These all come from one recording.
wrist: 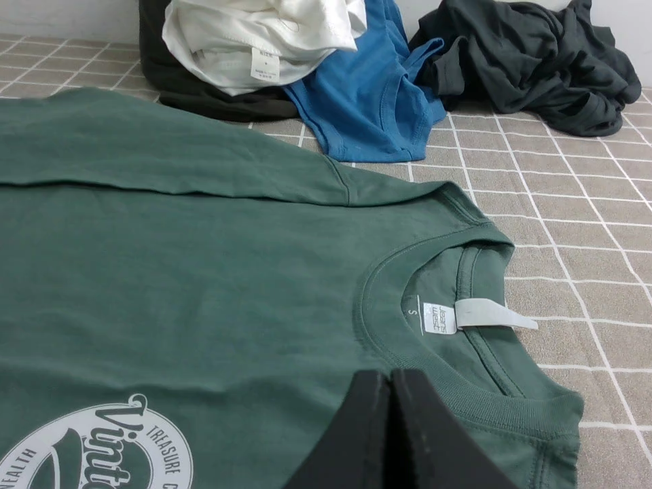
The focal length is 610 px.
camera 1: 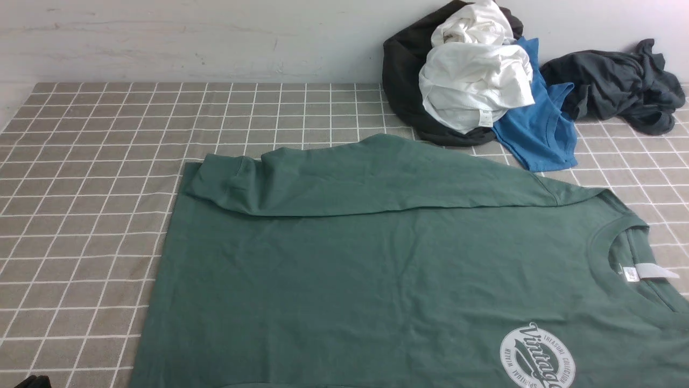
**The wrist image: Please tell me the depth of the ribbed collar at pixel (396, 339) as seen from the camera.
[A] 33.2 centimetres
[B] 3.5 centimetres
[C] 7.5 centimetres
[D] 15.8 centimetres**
A

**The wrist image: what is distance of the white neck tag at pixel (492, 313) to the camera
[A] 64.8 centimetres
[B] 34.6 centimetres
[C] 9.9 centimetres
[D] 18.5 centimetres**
B

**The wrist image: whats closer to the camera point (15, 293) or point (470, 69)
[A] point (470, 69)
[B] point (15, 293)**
B

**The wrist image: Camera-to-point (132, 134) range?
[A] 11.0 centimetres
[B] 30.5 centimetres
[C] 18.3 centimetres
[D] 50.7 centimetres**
D

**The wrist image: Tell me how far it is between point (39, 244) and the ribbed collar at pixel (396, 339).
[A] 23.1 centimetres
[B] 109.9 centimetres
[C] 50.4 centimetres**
A

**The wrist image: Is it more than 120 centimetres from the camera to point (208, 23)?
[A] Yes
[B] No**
B

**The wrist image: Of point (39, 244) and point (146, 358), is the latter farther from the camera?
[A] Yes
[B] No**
B

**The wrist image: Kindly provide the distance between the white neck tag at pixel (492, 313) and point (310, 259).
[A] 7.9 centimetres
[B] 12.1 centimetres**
B

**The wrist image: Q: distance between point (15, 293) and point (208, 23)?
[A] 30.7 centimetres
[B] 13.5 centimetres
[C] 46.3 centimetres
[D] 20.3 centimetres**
A

